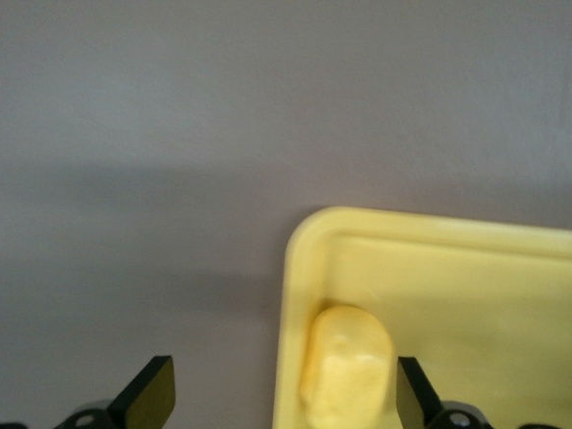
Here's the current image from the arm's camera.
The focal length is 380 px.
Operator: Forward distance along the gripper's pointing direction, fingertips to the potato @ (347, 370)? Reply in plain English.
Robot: The approach depth from the fingertips to the potato @ (347, 370) is about 80 mm.
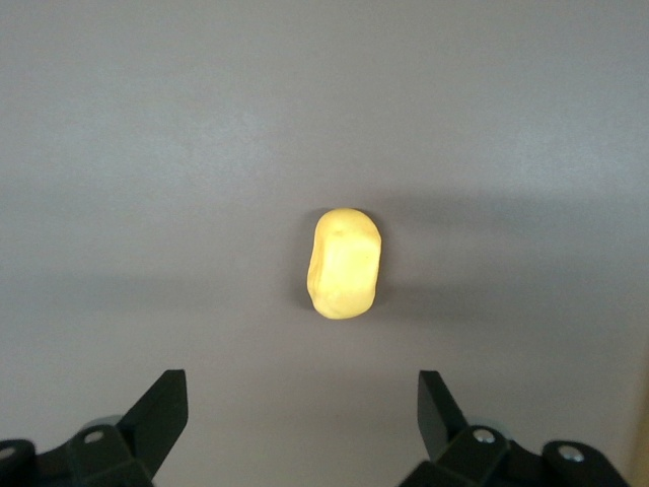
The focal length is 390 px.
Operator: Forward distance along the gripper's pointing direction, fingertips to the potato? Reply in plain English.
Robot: The approach depth from the fingertips to the potato is about 142 mm.
